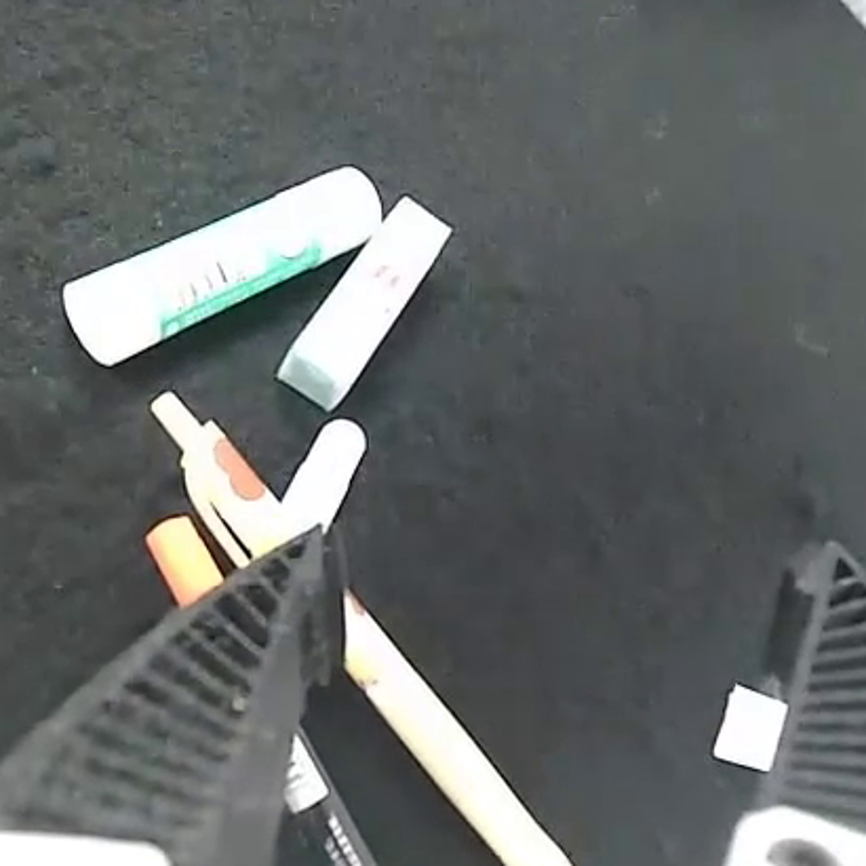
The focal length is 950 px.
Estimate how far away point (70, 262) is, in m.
0.23
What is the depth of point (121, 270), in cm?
21.8
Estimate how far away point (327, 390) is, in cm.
22.8
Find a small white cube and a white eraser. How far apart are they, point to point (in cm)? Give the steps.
Small white cube: pixel (753, 727), depth ≈ 23.7 cm
White eraser: pixel (363, 302), depth ≈ 23.3 cm
Difference in the image plane ≈ 14.2 cm
Depth difference = 23.7 - 23.3 = 0.4 cm
Total distance = √(difference in the image plane² + depth difference²) = √(14.2² + 0.4²) = 14.2 cm
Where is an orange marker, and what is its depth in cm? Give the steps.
Location: (182, 555)
Edges: (158, 570), (207, 546)
Span in pixels = √((207 - 158)² + (570 - 546)²) = 55 px
True span ≈ 1.1 cm
Distance from the camera = focal length × true span / span in pixels = 950 × 1.1 / 55 = 19.0 cm
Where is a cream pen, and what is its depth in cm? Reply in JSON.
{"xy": [435, 723], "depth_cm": 19.9}
